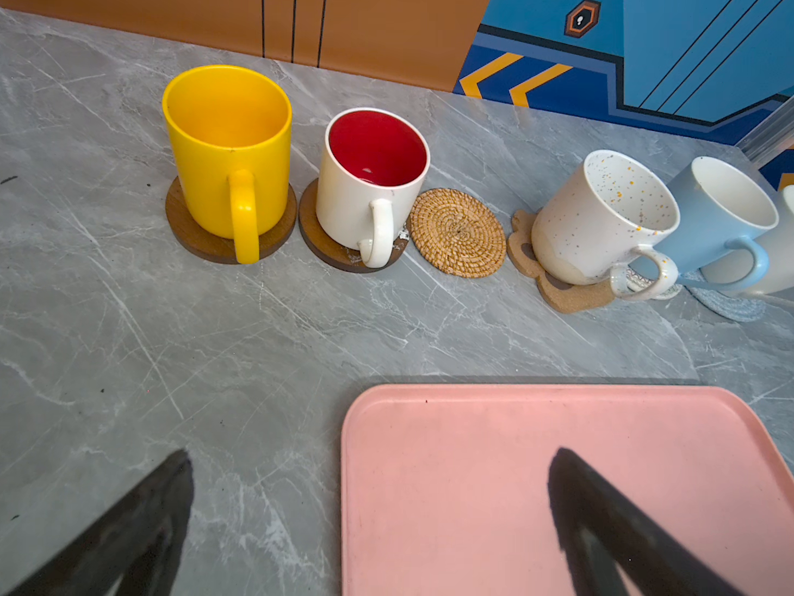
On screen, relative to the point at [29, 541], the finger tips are higher.
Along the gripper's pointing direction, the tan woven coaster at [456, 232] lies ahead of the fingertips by 0.29 m.
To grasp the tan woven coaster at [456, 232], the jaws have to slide right.
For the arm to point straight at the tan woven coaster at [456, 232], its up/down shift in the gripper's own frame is 0.06 m down.
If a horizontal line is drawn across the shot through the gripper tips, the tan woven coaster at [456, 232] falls above it.
